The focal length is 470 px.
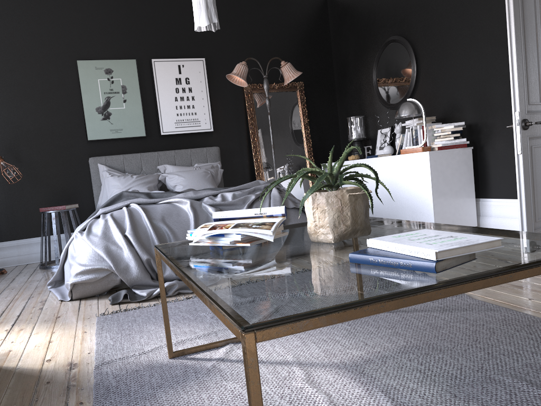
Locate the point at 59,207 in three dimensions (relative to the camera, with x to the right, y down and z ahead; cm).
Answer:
(-250, -6, 556)

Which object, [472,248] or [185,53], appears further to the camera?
[185,53]

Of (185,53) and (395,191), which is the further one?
(185,53)

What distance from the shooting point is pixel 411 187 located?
506 cm

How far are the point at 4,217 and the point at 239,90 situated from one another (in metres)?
3.64

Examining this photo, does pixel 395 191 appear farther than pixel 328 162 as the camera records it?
Yes

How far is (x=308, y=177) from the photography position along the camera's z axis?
5.78 ft

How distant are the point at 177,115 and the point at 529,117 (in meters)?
4.66

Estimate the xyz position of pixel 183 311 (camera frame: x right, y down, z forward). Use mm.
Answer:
(-570, 650, 3070)

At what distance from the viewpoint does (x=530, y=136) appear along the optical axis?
3338 millimetres

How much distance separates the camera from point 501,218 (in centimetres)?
476

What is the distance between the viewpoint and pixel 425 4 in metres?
5.43

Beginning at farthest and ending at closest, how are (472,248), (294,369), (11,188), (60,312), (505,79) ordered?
1. (11,188)
2. (505,79)
3. (60,312)
4. (294,369)
5. (472,248)

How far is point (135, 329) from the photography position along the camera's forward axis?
9.21ft

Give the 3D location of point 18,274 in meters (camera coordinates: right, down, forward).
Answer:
(-2.90, 0.71, 5.38)

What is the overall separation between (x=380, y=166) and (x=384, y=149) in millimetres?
464

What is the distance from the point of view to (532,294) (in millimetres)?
2674

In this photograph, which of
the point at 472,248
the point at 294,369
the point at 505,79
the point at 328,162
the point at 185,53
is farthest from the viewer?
the point at 185,53

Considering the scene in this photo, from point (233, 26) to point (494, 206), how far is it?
4474 mm

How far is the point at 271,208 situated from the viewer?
1952mm

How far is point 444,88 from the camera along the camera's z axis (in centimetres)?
532

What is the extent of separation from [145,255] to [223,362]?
1.79m

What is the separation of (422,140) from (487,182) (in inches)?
32.7
